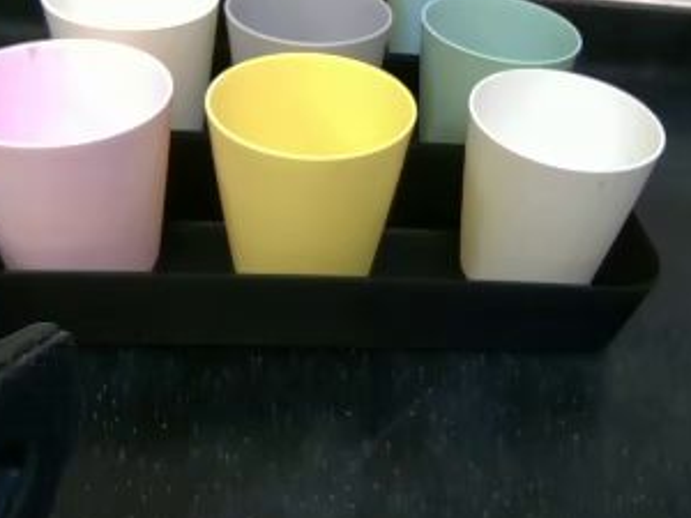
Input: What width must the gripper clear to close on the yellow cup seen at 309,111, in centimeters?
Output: 6.5
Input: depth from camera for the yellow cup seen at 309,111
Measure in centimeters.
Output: 31.3
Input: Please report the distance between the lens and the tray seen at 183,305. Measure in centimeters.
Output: 27.0
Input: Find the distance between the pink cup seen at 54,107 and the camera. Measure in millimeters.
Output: 290
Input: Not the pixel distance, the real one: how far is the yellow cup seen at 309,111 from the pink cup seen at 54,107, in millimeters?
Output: 100
